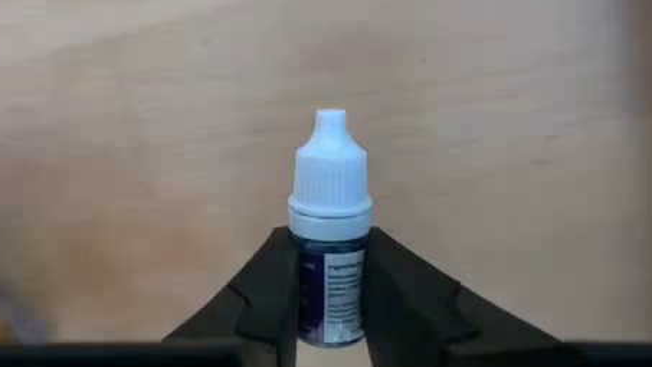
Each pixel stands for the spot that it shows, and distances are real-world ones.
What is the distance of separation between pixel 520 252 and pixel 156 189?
3.91 inches

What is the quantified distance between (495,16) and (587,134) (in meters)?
0.038

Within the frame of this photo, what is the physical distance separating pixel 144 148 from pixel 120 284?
0.041 m

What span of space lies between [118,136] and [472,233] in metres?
0.099

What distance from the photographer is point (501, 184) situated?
4.92 inches

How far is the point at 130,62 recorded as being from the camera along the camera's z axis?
118 millimetres

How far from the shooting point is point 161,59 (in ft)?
0.387

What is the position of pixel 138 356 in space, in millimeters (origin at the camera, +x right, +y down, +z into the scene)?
(-14, 13, 34)

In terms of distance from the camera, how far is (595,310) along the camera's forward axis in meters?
0.132

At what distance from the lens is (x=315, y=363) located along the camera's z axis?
13.6 cm

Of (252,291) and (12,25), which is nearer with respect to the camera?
(252,291)

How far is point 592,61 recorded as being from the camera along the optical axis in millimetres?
118

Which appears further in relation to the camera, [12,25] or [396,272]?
[12,25]

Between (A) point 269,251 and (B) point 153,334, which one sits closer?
(A) point 269,251

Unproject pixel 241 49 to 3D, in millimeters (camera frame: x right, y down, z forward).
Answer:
(-22, -35, 118)

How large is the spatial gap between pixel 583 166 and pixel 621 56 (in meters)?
0.027

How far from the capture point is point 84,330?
0.134 metres

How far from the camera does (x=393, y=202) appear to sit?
0.414 ft

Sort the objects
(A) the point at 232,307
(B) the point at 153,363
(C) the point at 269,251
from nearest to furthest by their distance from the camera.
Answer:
1. (B) the point at 153,363
2. (A) the point at 232,307
3. (C) the point at 269,251

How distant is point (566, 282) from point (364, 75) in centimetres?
7.7

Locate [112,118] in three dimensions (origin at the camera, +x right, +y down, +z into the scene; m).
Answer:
(-0.058, -0.018, 0.121)

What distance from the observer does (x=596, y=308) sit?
0.433 feet

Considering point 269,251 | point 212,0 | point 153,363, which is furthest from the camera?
point 212,0
